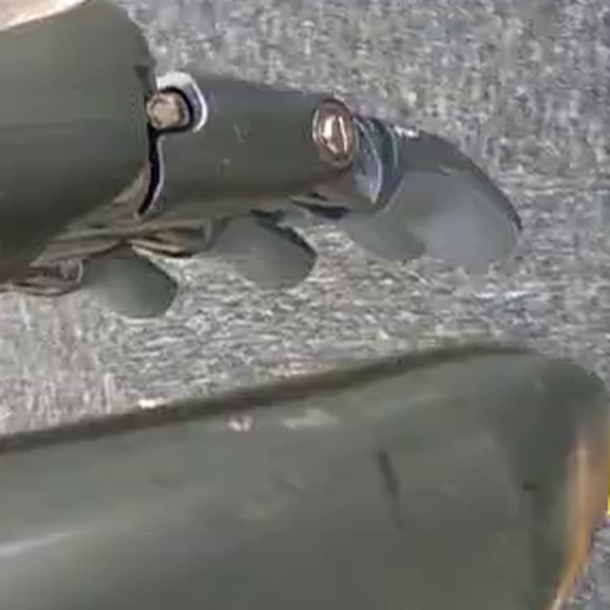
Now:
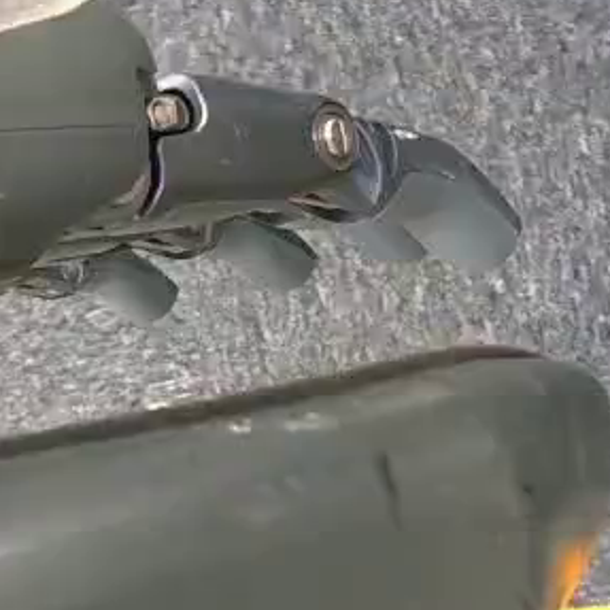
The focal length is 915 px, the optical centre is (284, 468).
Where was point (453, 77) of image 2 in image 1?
out of view
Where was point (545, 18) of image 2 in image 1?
out of view
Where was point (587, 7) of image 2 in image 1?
out of view
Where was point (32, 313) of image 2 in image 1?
out of view
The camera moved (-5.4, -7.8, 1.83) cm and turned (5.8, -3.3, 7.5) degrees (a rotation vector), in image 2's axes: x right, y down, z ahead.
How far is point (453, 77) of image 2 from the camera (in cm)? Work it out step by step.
Match in image 1: out of view, so can't triangulate
Depth by eye ≈ 64.0 cm
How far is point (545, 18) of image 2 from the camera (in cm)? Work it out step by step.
Match in image 1: out of view, so can't triangulate
Depth by eye ≈ 60.3 cm
